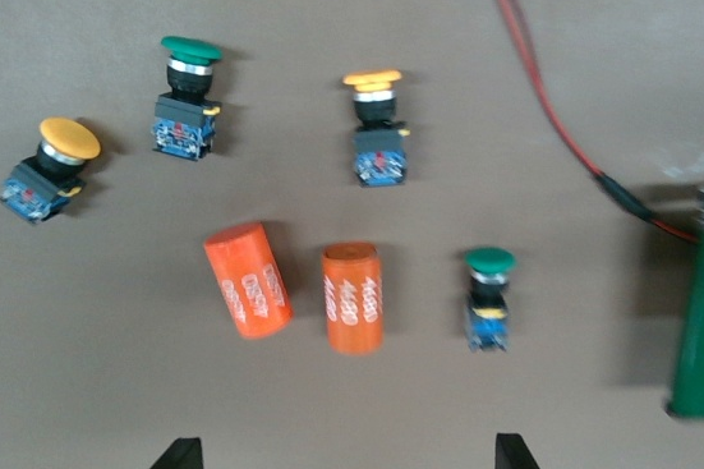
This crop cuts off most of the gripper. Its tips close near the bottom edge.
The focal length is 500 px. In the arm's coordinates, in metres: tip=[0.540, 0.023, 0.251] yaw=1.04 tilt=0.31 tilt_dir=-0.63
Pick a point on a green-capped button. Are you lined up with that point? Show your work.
Green-capped button: at (188, 50)
Spot straight below the gripper: (379, 215)
Error right in the image ~ -0.125 m
Error up in the image ~ 0.125 m
Image right, in the arm's axes = (cos(yaw), sin(yaw)) = (cos(1.04), sin(1.04)) = (0.506, 0.862)
Image up, in the arm's axes = (-sin(yaw), cos(yaw)) = (-0.862, 0.506)
Move = error right * image right + error up * image up = -0.125 * (0.506, 0.862) + 0.125 * (-0.862, 0.506) = (-0.171, -0.044) m
Target = tip + move = (0.540, 0.023) + (-0.171, -0.044) = (0.369, -0.021) m
Distance to move = sqrt((-0.171)**2 + (-0.044)**2) = 0.177 m
Lined up (within 0.02 m)? 0.177 >= 0.02, so no
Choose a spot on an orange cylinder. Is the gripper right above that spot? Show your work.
Orange cylinder: at (352, 274)
Spot straight below the gripper: (379, 215)
Error right in the image ~ -0.019 m
Error up in the image ~ -0.030 m
Image right, in the arm's axes = (cos(yaw), sin(yaw)) = (cos(1.04), sin(1.04)) = (0.506, 0.862)
Image up, in the arm's axes = (-sin(yaw), cos(yaw)) = (-0.862, 0.506)
Move = error right * image right + error up * image up = -0.019 * (0.506, 0.862) + (-0.030) * (-0.862, 0.506) = (0.016, -0.032) m
Target = tip + move = (0.540, 0.023) + (0.016, -0.032) = (0.556, -0.009) m
Distance to move = sqrt(0.016**2 + (-0.032)**2) = 0.036 m
Lined up (within 0.02 m)? 0.036 >= 0.02, so no
